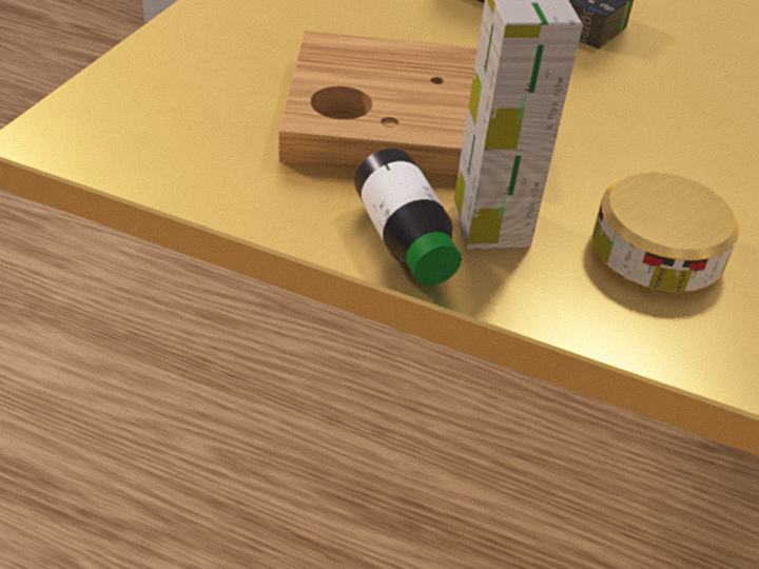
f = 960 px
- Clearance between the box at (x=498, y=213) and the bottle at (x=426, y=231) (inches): 0.5
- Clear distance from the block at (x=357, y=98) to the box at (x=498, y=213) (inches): 0.9
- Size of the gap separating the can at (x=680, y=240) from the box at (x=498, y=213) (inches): 1.6
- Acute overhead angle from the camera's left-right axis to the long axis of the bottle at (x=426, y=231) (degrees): 70
